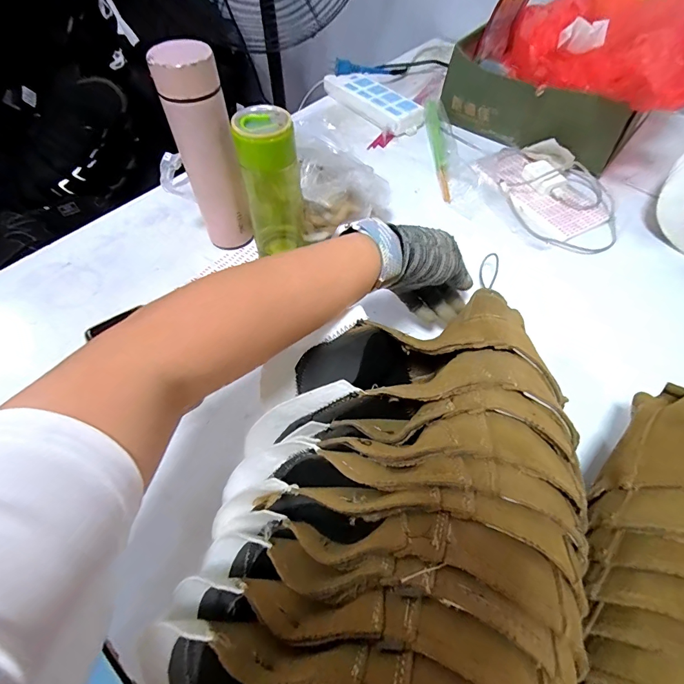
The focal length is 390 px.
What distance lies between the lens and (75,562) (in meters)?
0.171

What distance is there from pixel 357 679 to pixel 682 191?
70.0 centimetres

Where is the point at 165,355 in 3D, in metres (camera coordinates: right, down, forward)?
(-0.100, 0.007, 0.217)

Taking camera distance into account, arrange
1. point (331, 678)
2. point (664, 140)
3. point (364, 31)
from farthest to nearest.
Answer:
point (364, 31) > point (664, 140) > point (331, 678)

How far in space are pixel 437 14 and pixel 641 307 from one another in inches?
40.81

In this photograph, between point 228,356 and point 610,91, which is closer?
point 228,356

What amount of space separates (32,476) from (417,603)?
0.178m

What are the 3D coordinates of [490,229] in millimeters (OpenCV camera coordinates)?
(225, -171, 584)

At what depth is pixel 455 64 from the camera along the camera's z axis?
0.684 m

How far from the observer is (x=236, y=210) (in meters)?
0.510

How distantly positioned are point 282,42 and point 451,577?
134.3 centimetres

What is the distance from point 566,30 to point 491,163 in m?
0.187

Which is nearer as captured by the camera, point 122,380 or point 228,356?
point 122,380

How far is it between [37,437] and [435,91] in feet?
3.114

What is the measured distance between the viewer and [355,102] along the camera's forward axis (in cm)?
78.4

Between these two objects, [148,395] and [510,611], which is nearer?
[510,611]

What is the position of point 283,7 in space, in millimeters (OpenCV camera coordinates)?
(-153, -876, 1008)

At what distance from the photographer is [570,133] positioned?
2.135 ft

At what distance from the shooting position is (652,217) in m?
0.590

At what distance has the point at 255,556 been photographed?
0.287m

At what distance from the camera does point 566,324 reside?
1.631 ft

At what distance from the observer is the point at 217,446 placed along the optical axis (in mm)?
408

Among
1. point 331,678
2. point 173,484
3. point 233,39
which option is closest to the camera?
point 331,678
